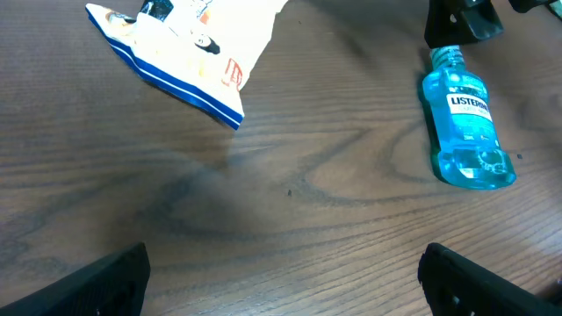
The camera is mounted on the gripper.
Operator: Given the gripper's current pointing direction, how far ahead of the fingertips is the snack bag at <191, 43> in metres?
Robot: ~0.151 metres.
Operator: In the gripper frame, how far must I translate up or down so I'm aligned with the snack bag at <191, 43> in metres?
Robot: 0.057 metres up.
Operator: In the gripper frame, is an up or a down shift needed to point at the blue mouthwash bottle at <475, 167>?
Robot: Down.
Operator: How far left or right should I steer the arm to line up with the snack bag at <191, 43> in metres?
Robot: 0.066 metres left.
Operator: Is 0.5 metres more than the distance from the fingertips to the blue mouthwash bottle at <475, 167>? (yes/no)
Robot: Yes.
